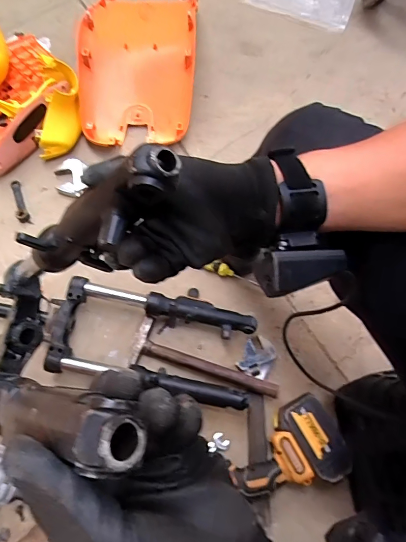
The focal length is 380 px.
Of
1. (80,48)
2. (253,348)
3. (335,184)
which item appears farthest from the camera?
(80,48)

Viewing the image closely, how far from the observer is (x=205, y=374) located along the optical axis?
0.72 m

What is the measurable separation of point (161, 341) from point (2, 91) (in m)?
0.85

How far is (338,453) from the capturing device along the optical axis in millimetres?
624

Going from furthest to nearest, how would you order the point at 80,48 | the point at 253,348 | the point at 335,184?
the point at 80,48
the point at 253,348
the point at 335,184

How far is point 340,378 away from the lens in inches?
29.16

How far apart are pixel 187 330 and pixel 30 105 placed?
0.65 m

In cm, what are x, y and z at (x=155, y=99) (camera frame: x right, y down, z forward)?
(-12.6, -45.7, 95.1)

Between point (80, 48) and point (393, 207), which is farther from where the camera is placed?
point (80, 48)

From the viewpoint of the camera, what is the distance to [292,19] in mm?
1168

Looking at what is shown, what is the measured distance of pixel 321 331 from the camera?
0.78 metres

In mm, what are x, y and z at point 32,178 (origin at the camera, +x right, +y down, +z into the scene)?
(-422, -228, 894)

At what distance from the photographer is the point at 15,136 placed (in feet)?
2.82

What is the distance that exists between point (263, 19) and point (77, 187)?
87.3 cm

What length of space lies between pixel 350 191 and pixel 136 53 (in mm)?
923

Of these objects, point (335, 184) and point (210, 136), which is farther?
point (210, 136)

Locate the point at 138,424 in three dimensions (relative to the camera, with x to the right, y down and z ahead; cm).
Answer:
(-2.7, 6.4, 16.6)

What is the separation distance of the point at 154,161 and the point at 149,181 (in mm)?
11

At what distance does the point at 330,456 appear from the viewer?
2.045ft

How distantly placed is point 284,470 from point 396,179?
1.676ft

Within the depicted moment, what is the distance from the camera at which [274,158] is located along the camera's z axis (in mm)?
287

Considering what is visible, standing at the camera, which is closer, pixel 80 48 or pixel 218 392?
pixel 218 392

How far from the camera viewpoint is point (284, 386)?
745 mm
